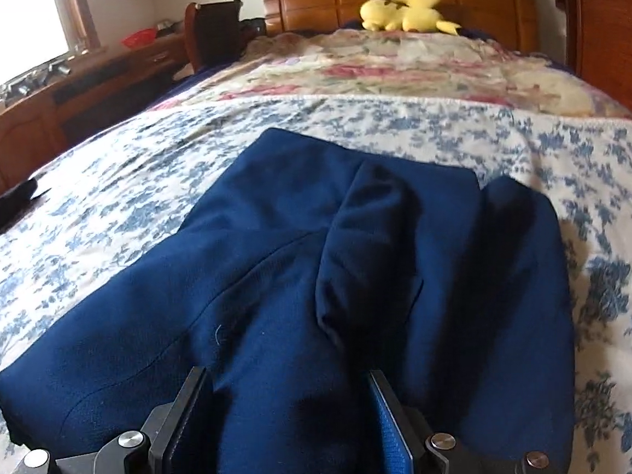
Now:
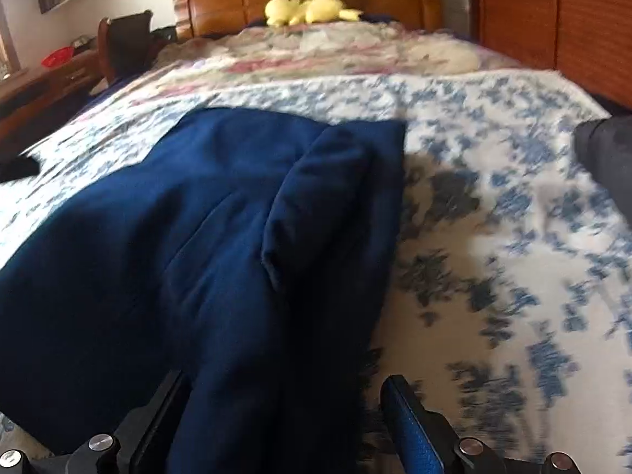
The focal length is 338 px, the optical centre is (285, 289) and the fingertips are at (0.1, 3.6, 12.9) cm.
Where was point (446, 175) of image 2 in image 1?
[601, 264]
